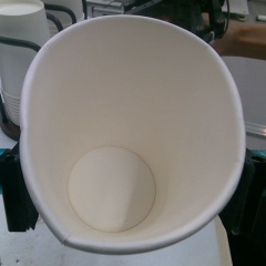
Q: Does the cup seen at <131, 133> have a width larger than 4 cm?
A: Yep
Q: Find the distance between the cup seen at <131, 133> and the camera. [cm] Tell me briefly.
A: I'd say 12.6 cm.
